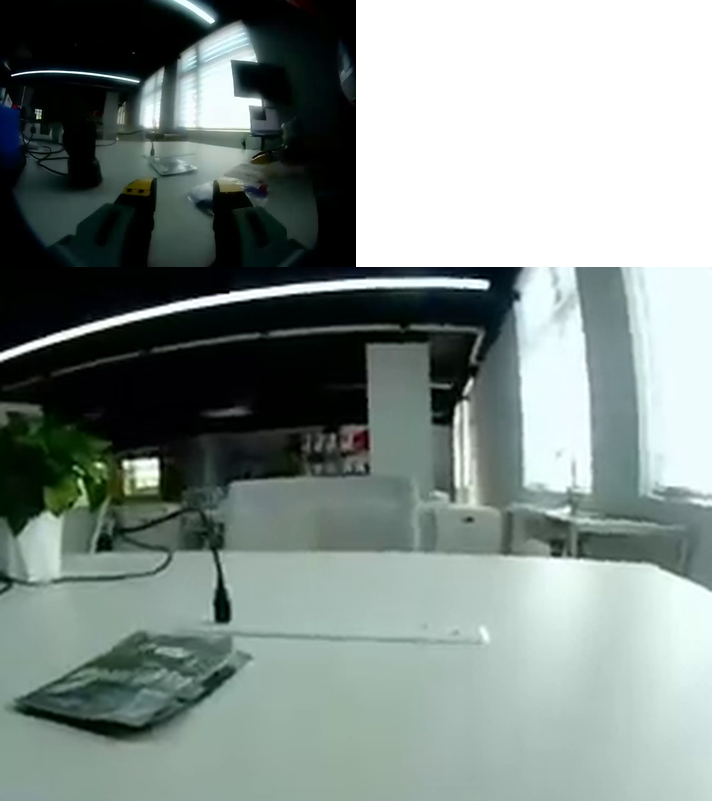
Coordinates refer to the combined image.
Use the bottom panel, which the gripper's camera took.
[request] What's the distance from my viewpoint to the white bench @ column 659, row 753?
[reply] About 24.0 cm
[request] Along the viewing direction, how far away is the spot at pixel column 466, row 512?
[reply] About 294.2 cm
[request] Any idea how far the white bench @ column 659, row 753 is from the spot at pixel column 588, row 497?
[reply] About 248.4 cm
